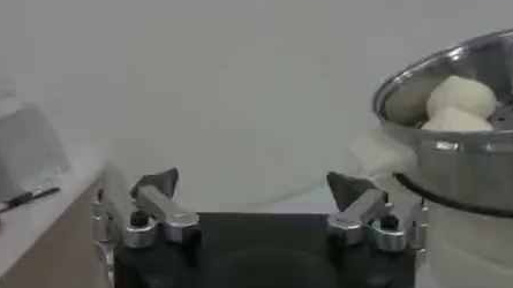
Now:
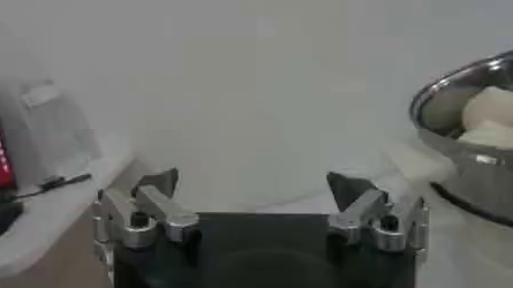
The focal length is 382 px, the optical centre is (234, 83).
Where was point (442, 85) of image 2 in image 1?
[405, 77]
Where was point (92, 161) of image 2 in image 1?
[61, 174]
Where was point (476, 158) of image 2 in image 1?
[437, 145]
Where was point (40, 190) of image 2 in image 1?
[8, 207]
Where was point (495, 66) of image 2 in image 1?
[455, 56]
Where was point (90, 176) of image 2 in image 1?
[59, 190]
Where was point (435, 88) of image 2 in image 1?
[398, 80]
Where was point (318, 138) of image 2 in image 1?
[292, 138]
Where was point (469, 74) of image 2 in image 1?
[431, 65]
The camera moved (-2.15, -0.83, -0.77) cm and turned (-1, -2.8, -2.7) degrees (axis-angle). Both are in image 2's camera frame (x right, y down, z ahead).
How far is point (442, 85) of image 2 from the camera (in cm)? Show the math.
Match in image 1: (405, 77)
Lens distortion: small
With the camera's turn undone = (405, 77) rotated by (1, 2.8, 2.7) degrees = (428, 79)
Shift in x = 428 - 442 = -14 px
Pixels from centre = 428 - 234 = 194 px
Depth = (focal length × move right - pixels from centre × move ahead) / shift = (382 × (-2.15) - 194 × (-0.77)) / (-14) = (-821.3 - (-149.38)) / (-14) = -671.92 / (-14) = 48.0 cm
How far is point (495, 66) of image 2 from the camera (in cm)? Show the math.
Match in image 1: (455, 56)
Lens distortion: small
With the camera's turn undone = (455, 56) rotated by (1, 2.8, 2.7) degrees = (482, 60)
Shift in x = 482 - 495 = -13 px
Pixels from centre = 482 - 234 = 248 px
Depth = (focal length × move right - pixels from centre × move ahead) / shift = (382 × (-2.15) - 248 × (-0.77)) / (-13) = (-821.3 - (-190.96)) / (-13) = -630.34 / (-13) = 48.5 cm
